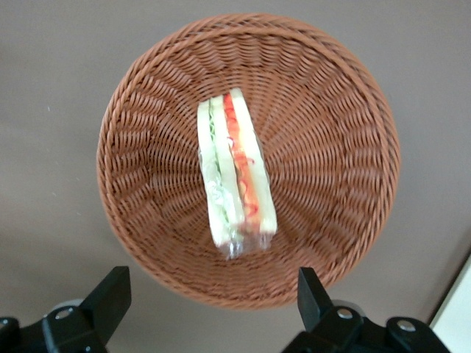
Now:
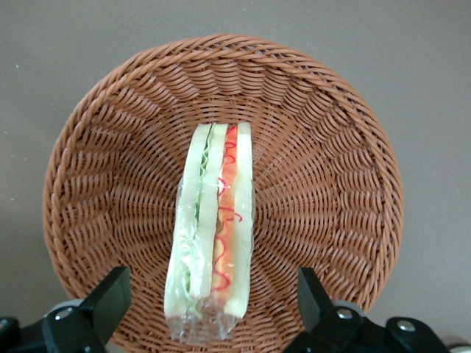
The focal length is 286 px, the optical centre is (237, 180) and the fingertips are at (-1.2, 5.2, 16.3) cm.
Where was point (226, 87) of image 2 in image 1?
[211, 65]
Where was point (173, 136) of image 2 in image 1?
[183, 120]
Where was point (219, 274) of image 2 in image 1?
[248, 205]
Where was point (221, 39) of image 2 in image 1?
[192, 27]
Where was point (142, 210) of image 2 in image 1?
[178, 189]
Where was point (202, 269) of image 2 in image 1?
[233, 204]
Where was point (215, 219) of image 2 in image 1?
[234, 168]
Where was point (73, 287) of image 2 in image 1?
[147, 262]
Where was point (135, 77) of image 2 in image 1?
[138, 81]
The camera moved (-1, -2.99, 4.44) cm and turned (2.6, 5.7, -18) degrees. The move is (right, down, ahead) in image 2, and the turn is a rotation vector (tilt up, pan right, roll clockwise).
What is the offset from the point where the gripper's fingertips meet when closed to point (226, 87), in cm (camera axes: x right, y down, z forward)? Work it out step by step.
Same point in image 1: (211, 65)
Lens distortion: small
With the camera's turn undone = (211, 65) rotated by (-2.6, -5.7, 18) degrees = (218, 72)
Shift in y = 72 − 87 = -15 px
Pixels from centre = 72 − 180 = -108 px
Depth = (focal length × move down − pixels from centre × move ahead) ÷ shift = (286 × (-2.99) − (-108) × 4.44) ÷ (-15) = (-855.14 − (-479.52)) ÷ (-15) = -375.62 ÷ (-15) = 25.0 cm
Right of the camera = (x − centre x) × depth ÷ focal length = (226 − 237) × 25.0 ÷ 286 = -1.0 cm
Down from the camera = (y − centre y) × depth ÷ focal length = (87 − 180) × 25.0 ÷ 286 = -8.1 cm
From the fingertips = (right, down, depth) − fingertips = (-1.0, -8.1, 25.0) − (-1.2, 5.2, 16.3) = (0.2, -13.3, 8.7) cm
If I closed now, would that point be between the fingertips? no
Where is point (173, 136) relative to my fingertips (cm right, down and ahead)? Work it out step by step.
Same point in image 1: (183, 120)
Lens distortion: small
With the camera's turn undone = (183, 120) rotated by (-2.6, -5.7, 18) degrees = (174, 114)
Shift in y = 114 − 136 = -22 px
Pixels from centre = 114 − 180 = -66 px
Depth = (focal length × move down − pixels from centre × move ahead) ÷ shift = (286 × (-2.99) − (-66) × 4.44) ÷ (-22) = (-855.14 − (-293.04)) ÷ (-22) = -562.1 ÷ (-22) = 25.6 cm
Right of the camera = (x − centre x) × depth ÷ focal length = (173 − 237) × 25.6 ÷ 286 = -5.7 cm
Down from the camera = (y − centre y) × depth ÷ focal length = (136 − 180) × 25.6 ÷ 286 = -3.9 cm
From the fingertips = (right, down, depth) − fingertips = (-5.7, -3.9, 25.6) − (-1.2, 5.2, 16.3) = (-4.5, -9.1, 9.3) cm
If I closed now, would that point be between the fingertips? no
